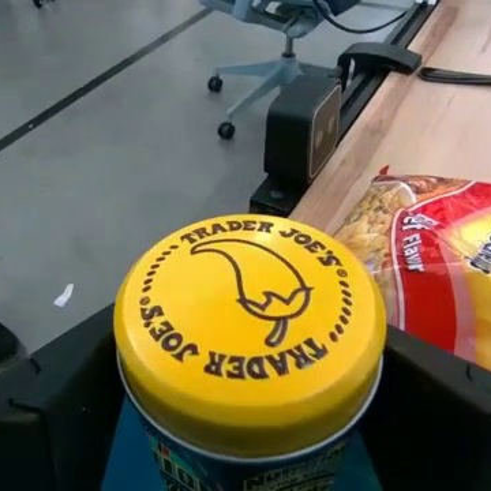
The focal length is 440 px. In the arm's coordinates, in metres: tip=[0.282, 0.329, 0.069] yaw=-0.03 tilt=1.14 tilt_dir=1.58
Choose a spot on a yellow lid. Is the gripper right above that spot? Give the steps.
Yellow lid: at (251, 315)
Spot straight below the gripper: (235, 322)
Error right in the picture ≈ 0.002 m
Error up in the picture ≈ -0.020 m
Picture right, in the arm's axes = (cos(yaw), sin(yaw)) = (cos(-0.03), sin(-0.03)) = (1.000, -0.030)
Picture up, in the arm's axes = (-sin(yaw), cos(yaw)) = (0.030, 1.000)
Move = error right * picture right + error up * picture up = 0.002 * (1.000, -0.030) + (-0.020) * (0.030, 1.000) = (0.001, -0.020) m
Goal = tip + move = (0.282, 0.329) + (0.001, -0.020) = (0.283, 0.309) m
Distance to move = sqrt(0.001^2 + (-0.020)^2) = 0.02002 m
Lined up (within 0.02 m)? 0.02002 >= 0.02, so no
